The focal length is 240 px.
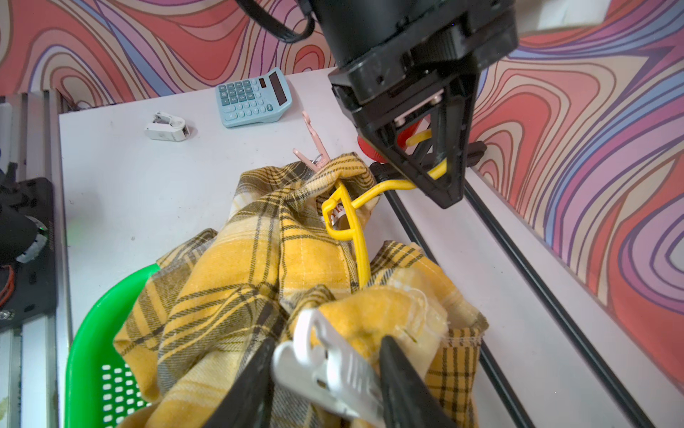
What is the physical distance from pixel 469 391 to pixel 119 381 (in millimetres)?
290

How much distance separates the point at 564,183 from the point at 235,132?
628mm

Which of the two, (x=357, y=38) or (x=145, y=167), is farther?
(x=145, y=167)

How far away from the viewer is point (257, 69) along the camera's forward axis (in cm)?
61.4

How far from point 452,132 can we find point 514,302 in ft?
1.268

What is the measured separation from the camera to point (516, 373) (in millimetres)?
338

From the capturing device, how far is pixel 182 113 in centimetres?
47.2

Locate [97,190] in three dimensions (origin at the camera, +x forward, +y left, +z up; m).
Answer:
(0.368, 0.359, 0.033)

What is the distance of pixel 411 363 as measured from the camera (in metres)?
0.076

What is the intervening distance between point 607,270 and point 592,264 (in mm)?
19

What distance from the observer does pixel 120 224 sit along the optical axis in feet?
1.142

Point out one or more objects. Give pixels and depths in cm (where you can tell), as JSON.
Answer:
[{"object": "white clothespin", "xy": [325, 375]}, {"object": "yellow hanger", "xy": [361, 237]}, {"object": "yellow plaid shirt", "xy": [237, 281], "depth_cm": 15.4}, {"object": "pink clothespin", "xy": [322, 161]}]

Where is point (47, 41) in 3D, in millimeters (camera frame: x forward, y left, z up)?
(403, 477, 271)

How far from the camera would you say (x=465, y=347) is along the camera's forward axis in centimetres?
18.0

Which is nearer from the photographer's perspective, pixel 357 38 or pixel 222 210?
pixel 357 38

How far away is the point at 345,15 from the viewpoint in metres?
0.108

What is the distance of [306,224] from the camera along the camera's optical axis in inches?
7.24

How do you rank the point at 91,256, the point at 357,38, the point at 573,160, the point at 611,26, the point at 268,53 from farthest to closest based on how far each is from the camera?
1. the point at 268,53
2. the point at 573,160
3. the point at 611,26
4. the point at 91,256
5. the point at 357,38
